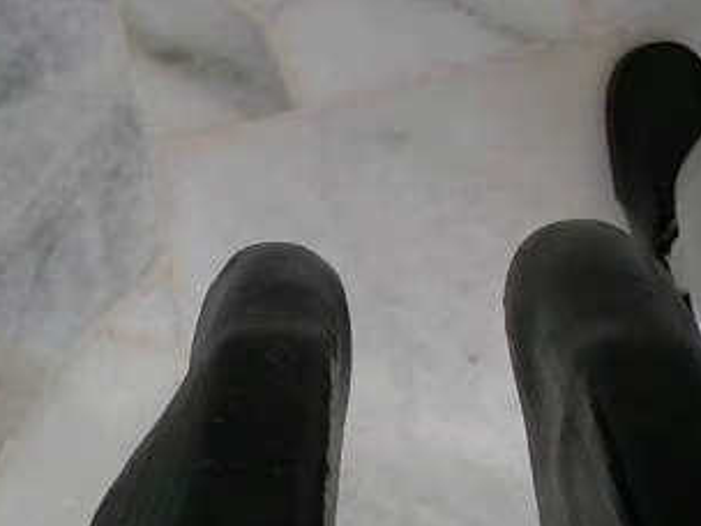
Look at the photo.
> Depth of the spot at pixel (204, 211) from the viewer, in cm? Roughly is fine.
Approx. 66 centimeters.
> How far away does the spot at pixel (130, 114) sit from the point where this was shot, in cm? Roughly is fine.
Approx. 65 centimeters.
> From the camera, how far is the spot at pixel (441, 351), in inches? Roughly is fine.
Approx. 26 inches.
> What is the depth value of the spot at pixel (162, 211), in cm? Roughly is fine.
Approx. 66 centimeters.
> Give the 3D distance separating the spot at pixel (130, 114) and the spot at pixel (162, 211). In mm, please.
Approx. 71 millimeters.
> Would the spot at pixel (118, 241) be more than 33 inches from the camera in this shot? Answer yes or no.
No.
